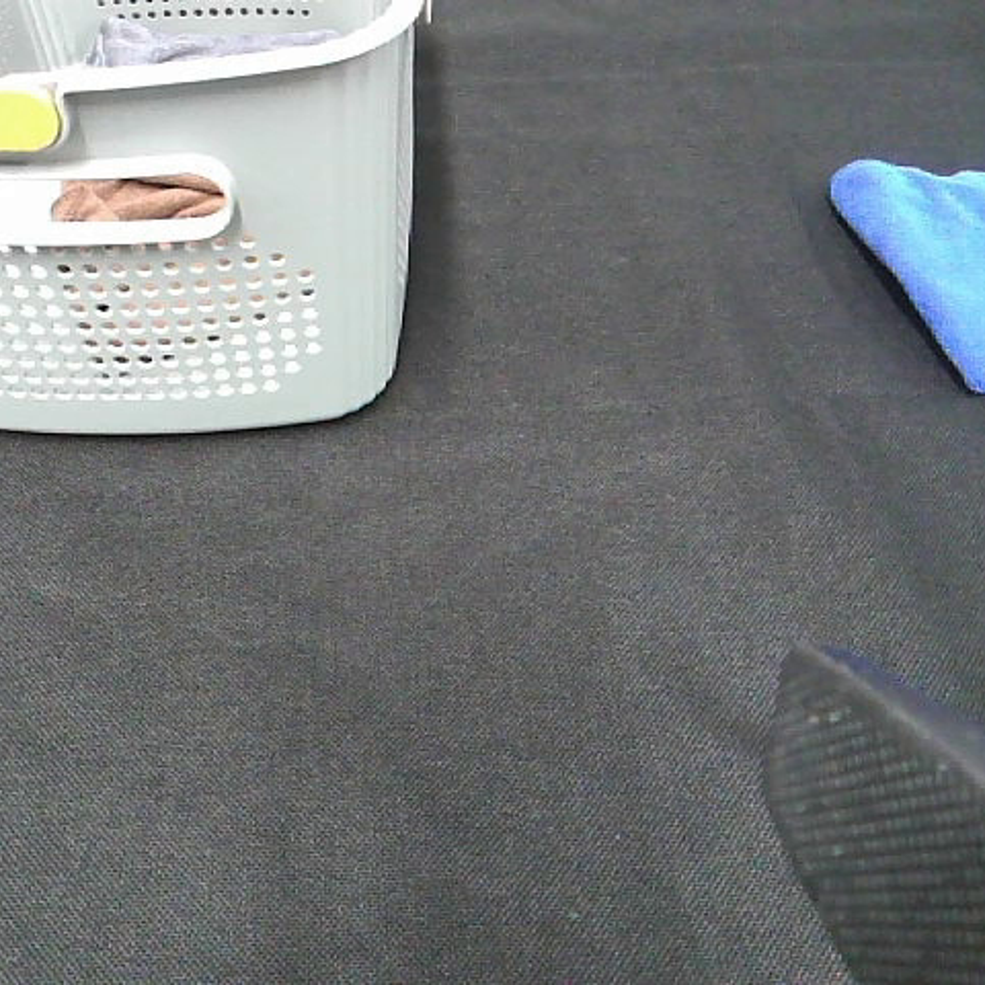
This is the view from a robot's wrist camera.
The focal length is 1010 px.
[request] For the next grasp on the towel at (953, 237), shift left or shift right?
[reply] Right
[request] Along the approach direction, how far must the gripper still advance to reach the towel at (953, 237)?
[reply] 0.359 meters
